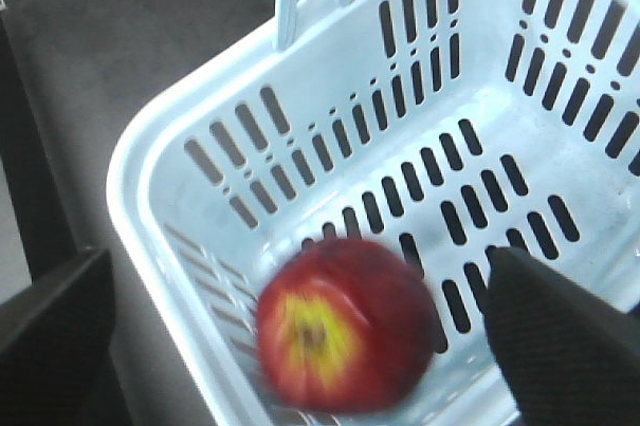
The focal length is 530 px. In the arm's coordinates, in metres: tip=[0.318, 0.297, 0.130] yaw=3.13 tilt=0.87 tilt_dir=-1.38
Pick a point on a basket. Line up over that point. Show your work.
Basket: pixel (436, 109)
Spot straight below the gripper: (364, 356)
Gap right in the image ≈ 0.049 m
Gap up in the image ≈ 0.180 m
Image right, in the arm's axes = (cos(yaw), sin(yaw)) = (cos(3.13), sin(3.13)) = (-1.000, 0.012)
Image up, in the arm's axes = (-sin(yaw), cos(yaw)) = (-0.012, -1.000)
Move = gap right × image right + gap up × image up = 0.049 × (-1.000, 0.012) + 0.180 × (-0.012, -1.000) = (-0.051, -0.179) m
New position = tip + move = (0.318, 0.297) + (-0.051, -0.179) = (0.267, 0.118) m
Distance to move = √((-0.051)² + (-0.179)²) = 0.186 m
Lined up before moving (within 0.02 m)? 0.186 ≥ 0.02, so no
